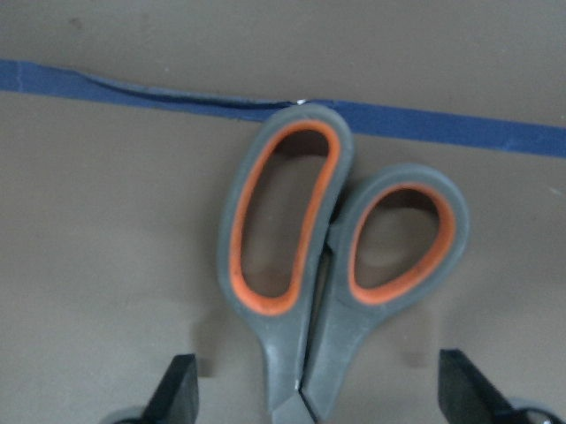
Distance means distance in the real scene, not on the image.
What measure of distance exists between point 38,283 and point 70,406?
1.88 inches

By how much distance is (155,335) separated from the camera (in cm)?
14.7

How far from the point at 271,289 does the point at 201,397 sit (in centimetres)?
4.9

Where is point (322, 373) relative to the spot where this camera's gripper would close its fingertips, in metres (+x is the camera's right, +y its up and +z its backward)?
(0.001, 0.003, 0.019)

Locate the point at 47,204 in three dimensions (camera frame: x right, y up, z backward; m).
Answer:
(-0.080, 0.003, -0.138)

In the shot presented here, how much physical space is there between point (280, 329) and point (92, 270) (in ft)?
0.22

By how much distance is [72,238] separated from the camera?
0.14 meters

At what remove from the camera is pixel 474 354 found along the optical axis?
15.0cm

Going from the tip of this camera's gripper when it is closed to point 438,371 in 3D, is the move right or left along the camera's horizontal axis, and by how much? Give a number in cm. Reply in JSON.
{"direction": "right", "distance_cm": 4.4}

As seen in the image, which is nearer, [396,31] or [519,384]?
[396,31]

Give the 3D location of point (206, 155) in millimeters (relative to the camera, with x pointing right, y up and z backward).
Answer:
(-26, 19, -137)

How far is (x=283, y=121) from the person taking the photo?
12.9 cm

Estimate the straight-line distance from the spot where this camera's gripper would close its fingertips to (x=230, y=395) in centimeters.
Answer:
3.5

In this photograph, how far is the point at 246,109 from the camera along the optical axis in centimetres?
13.5

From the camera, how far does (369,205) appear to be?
0.447 ft

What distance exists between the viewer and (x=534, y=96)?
0.445ft

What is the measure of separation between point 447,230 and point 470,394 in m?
0.05

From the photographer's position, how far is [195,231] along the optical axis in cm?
14.1

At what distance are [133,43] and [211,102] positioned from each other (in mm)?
31

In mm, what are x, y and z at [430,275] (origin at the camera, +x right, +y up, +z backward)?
(50, -21, -140)

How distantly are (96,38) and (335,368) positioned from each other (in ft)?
0.44

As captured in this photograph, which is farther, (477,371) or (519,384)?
(519,384)

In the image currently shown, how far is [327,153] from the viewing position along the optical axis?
0.14 metres
